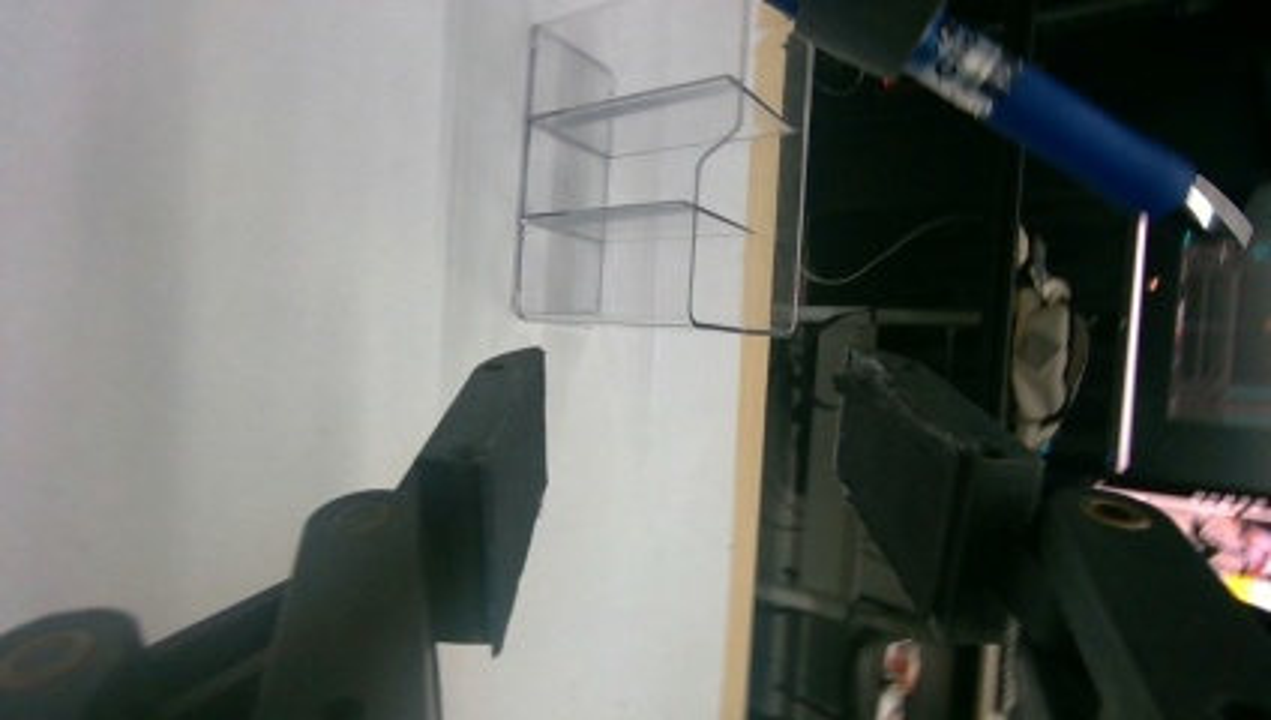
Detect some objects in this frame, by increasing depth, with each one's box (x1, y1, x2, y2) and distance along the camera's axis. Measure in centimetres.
1. blue marker: [773, 0, 1253, 246], 12.6 cm
2. clear acrylic organizer: [516, 0, 809, 333], 23.2 cm
3. black monitor: [1109, 219, 1271, 612], 170.2 cm

